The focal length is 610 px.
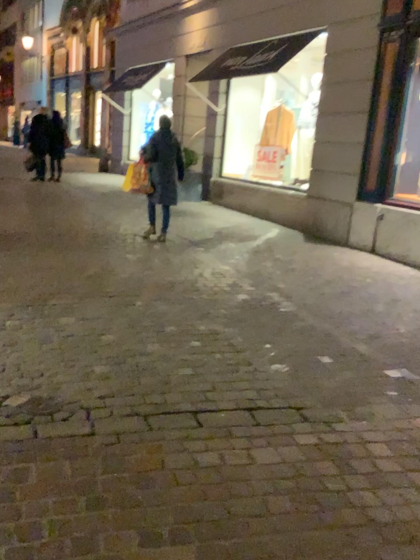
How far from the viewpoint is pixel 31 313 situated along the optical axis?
4171mm

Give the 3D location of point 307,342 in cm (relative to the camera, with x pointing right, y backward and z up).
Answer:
(66, -412, -42)

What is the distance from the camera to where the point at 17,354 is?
3.49 m

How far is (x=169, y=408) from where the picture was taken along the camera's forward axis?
9.77ft

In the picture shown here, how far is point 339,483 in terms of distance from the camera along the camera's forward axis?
2433 millimetres

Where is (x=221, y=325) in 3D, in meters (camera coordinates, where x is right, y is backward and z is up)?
(0.08, -4.29, -0.32)

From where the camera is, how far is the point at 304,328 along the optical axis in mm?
4411

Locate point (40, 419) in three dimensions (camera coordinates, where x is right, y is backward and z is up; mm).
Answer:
(-764, -2750, -632)

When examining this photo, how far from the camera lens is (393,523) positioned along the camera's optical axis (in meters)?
2.21

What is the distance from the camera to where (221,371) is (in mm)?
3499

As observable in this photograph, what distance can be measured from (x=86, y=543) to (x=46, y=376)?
1389 mm

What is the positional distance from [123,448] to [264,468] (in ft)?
1.94

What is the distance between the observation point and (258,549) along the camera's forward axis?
6.55 ft

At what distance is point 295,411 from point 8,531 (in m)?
1.54

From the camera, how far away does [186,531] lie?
2.05 metres

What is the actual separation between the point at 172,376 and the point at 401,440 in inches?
48.5
